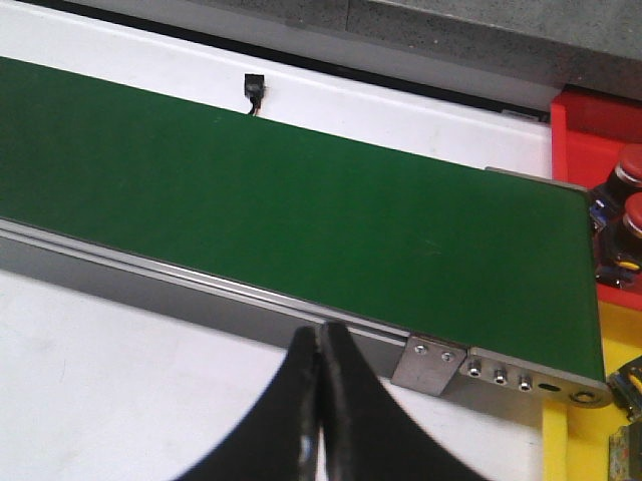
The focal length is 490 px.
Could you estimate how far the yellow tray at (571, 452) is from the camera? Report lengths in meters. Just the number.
0.313
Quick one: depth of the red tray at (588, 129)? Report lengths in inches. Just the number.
20.0
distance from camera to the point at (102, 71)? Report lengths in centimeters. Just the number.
52.8
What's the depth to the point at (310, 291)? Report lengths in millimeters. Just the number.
296
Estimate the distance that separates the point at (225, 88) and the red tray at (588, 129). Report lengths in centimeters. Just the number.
37.6
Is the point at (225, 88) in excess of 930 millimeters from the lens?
No.
